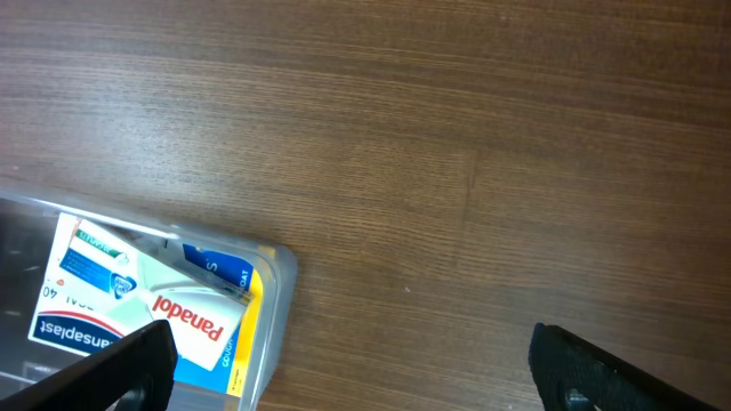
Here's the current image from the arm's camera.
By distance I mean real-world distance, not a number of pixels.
As the crow flies, the spot at pixel column 265, row 139 to the spot at pixel column 452, row 39 is 16.7 cm.
The depth of the spot at pixel column 258, row 219 is 29.7 cm.
A string stretched from the spot at pixel column 61, row 312 to the spot at pixel column 331, row 27 would measure 29.4 cm.
The Euclidean distance from the spot at pixel column 162, row 204 to the spot at pixel column 258, row 219 measures 8.2 cm.
The spot at pixel column 162, row 204 has a depth from the camera of 30.4 cm.
The scene depth at the spot at pixel column 46, row 155 is 31.2 cm.
Measured from the camera, the spot at pixel column 331, row 27 is 29.5 cm away.
